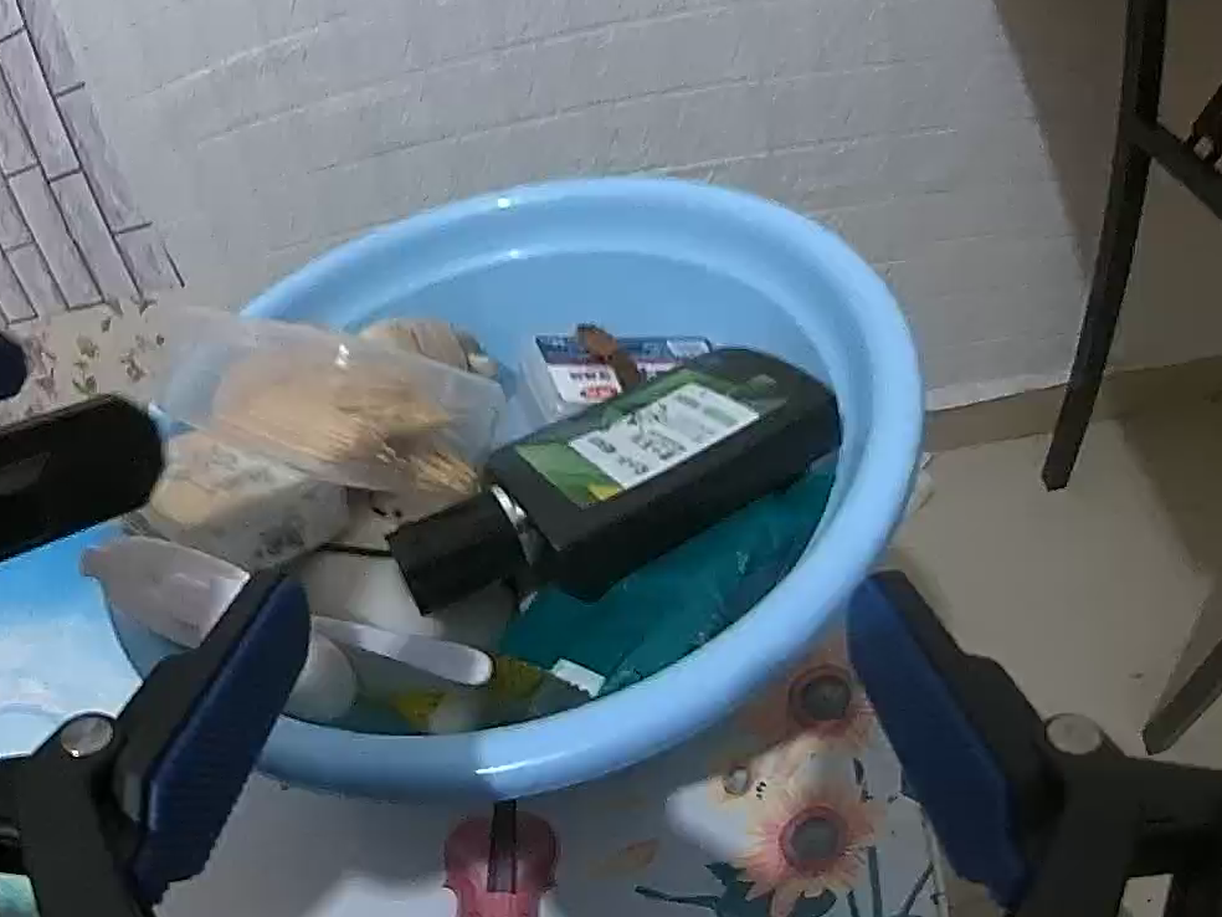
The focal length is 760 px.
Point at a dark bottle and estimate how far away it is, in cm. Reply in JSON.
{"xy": [584, 501], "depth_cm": 17.7}
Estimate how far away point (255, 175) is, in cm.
75.2
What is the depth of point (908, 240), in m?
0.764
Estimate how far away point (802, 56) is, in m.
0.650
